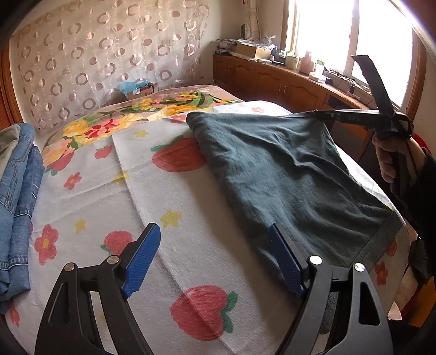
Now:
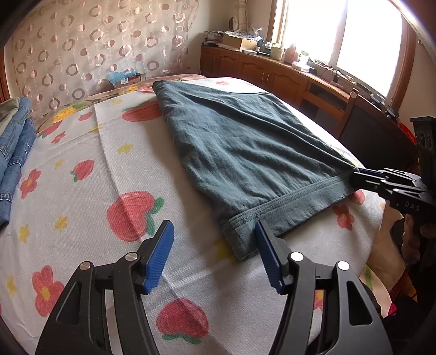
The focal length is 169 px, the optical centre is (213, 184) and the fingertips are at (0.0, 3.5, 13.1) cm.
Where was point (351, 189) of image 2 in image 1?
[389, 240]
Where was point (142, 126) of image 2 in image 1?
[185, 181]
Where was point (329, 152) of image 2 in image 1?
[371, 202]
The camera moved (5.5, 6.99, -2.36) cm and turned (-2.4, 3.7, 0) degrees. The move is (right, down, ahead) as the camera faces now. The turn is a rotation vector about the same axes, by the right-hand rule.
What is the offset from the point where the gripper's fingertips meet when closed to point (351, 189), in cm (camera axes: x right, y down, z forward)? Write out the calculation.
In image 1: (389, 240)
Lens distortion: too large to triangulate
Depth ≈ 16.1 cm
Right of the camera ≈ 17.3 cm
Down from the camera ≈ 0.6 cm
Offset = (right, down, depth) − fingertips = (17.3, 0.6, 16.1) − (0.0, 3.5, 13.1) = (17.3, -2.9, 3.0) cm
Between the fingers? no
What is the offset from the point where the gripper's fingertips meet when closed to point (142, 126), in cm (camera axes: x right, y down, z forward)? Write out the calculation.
In image 1: (185, 181)
Lens distortion: too large to triangulate
Depth ≈ 21.2 cm
Right of the camera ≈ -9.9 cm
Down from the camera ≈ -8.2 cm
Offset = (right, down, depth) − fingertips = (-9.9, -8.2, 21.2) − (0.0, 3.5, 13.1) = (-9.9, -11.7, 8.1) cm
Between the fingers? no
